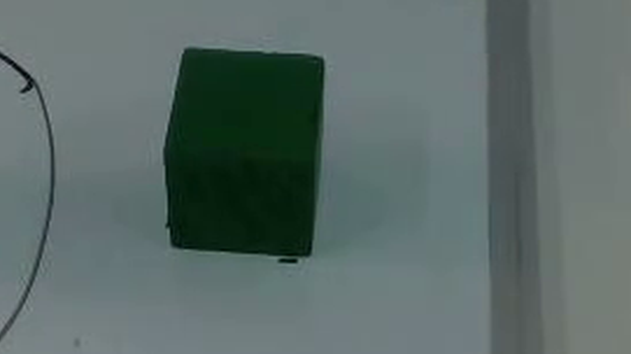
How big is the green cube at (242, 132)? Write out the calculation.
True span ≈ 6.7 cm
Opposite edges: (235, 250), (248, 52)
Apparent span = √((248 − 235)² + (250 − 52)²) = 198 px
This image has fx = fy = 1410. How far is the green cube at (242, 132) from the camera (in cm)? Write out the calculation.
Depth = focal length × true span / apparent span = 1410 × 6.7 / 198 = 47.7 cm
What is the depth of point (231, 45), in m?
0.559
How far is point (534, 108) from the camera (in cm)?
53.4
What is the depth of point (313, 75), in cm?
47.1
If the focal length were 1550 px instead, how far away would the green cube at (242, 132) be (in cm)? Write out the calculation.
Depth = focal length × true span / apparent span = 1550 × 6.7 / 198 = 52.4 cm
